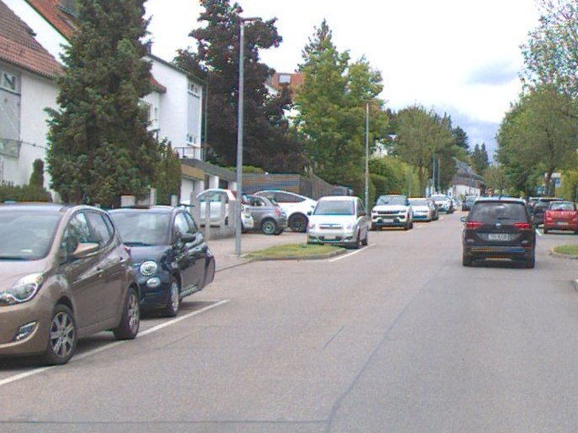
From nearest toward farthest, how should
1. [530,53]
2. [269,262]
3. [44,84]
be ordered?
[269,262] < [530,53] < [44,84]

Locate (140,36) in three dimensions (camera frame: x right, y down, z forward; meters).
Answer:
(-4.36, -5.14, 41.84)

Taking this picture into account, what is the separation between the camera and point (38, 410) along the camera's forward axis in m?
10.8

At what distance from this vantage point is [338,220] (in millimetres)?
43253

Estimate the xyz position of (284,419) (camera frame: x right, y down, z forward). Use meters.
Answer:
(-0.03, 1.43, 10.17)

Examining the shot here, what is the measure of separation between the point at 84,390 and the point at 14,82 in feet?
118

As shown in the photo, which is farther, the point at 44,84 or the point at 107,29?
the point at 44,84

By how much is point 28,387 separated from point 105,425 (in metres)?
2.33

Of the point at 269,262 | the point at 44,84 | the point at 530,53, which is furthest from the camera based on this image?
the point at 44,84

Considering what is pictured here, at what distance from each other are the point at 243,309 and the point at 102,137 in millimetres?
21822

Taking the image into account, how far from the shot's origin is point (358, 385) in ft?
38.8

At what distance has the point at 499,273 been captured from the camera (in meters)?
29.1

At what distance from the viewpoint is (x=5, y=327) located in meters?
13.6

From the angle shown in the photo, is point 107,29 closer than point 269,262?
No

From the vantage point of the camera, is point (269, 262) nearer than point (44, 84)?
Yes

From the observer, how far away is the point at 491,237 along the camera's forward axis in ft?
104

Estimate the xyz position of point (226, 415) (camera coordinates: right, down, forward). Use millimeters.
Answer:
(-460, 1421, 10293)

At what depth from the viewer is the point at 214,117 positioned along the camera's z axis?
79035mm

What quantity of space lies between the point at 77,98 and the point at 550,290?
20931 mm

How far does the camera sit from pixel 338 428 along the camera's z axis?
9.56m

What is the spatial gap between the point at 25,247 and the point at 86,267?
649 millimetres

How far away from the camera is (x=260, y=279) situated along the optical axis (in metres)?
27.2

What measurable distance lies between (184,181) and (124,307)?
104 feet
